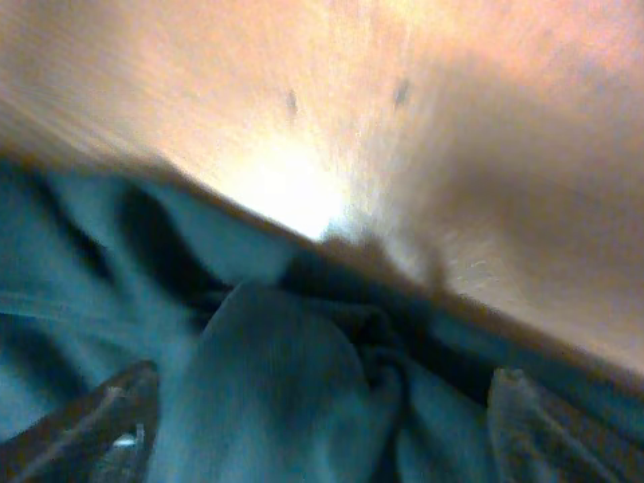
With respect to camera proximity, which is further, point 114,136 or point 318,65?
point 114,136

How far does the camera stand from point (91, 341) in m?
0.16

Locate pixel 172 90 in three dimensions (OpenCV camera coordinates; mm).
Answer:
(-59, -59, 171)

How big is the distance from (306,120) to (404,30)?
0.145ft

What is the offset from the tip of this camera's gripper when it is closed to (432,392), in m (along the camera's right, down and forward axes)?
(0.032, 0.010, 0.033)

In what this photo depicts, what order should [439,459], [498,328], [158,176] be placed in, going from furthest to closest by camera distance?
[158,176], [498,328], [439,459]

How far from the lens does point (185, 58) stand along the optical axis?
0.551ft

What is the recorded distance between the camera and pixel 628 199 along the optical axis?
128 millimetres

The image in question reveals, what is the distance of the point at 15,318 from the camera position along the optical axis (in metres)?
0.16

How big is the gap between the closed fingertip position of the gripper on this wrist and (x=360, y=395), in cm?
3.1

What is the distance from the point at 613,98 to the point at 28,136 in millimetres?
227

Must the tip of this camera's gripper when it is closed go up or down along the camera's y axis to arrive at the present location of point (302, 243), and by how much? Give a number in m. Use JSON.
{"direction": "up", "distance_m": 0.034}

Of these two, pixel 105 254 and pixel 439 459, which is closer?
pixel 439 459

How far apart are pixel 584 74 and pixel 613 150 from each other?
2.5 cm

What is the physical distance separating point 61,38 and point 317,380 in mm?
179

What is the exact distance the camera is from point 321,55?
6.00 inches

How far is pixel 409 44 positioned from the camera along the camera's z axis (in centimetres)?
14.4

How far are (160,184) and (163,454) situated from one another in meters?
0.10

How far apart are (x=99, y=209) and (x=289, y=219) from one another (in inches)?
2.68

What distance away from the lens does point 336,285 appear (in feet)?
0.50

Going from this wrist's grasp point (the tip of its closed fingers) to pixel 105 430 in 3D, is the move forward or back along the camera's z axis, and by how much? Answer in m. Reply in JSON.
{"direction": "back", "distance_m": 0.022}

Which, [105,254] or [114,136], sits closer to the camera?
[105,254]

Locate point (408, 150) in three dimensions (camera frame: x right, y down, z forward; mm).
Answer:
(29, -30, 146)

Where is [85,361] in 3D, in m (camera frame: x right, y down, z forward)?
(-0.086, 0.044, 0.158)

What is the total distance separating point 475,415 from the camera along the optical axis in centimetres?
12.4

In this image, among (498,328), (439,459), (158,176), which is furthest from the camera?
(158,176)

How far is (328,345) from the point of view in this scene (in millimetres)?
127
